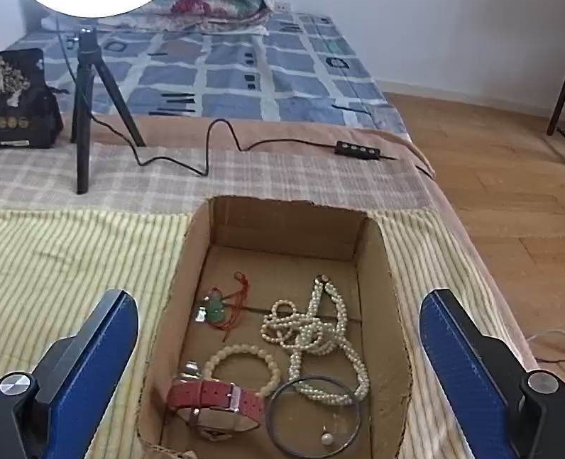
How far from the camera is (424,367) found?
1.191ft

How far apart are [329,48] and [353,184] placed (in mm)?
747

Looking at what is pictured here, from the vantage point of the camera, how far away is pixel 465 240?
536 millimetres

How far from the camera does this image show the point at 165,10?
1094 millimetres

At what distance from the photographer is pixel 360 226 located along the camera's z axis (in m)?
0.430

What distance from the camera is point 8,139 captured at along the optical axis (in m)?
0.541

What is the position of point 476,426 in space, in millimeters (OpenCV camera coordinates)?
(39, 41, 77)

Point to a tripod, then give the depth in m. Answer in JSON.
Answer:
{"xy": [86, 53], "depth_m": 0.464}

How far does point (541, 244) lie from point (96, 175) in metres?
1.119

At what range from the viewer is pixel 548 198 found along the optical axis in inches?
49.84

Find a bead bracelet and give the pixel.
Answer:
(245, 367)

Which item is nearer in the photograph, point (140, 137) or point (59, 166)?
point (59, 166)

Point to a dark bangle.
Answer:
[316, 416]

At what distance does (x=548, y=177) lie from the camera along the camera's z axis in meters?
1.389

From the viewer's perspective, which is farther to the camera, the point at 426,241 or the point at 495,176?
the point at 495,176

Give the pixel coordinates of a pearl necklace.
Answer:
(324, 338)

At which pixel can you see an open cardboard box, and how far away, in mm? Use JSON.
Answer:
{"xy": [380, 274], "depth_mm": 380}

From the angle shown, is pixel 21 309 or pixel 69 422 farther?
pixel 21 309

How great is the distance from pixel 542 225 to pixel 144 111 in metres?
1.127

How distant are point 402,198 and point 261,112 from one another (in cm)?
32.6

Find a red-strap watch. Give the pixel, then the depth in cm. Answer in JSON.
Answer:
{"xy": [217, 406], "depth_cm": 25.6}

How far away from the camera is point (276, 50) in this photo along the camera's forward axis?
42.76 inches

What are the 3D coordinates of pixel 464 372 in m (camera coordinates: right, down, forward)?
(0.039, 0.032, 0.086)
